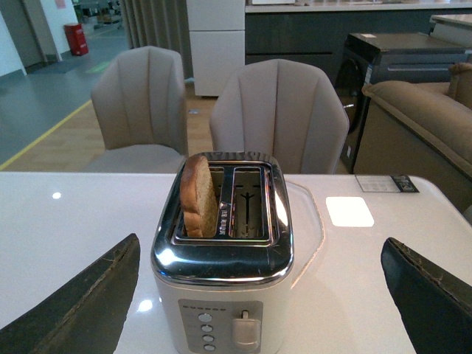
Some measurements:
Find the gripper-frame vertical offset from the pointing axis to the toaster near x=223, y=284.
down 14.9 cm
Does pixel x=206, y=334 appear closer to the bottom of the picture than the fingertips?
yes
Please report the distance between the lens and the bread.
33.7 cm
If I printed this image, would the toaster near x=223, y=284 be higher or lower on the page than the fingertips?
lower
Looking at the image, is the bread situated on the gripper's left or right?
left
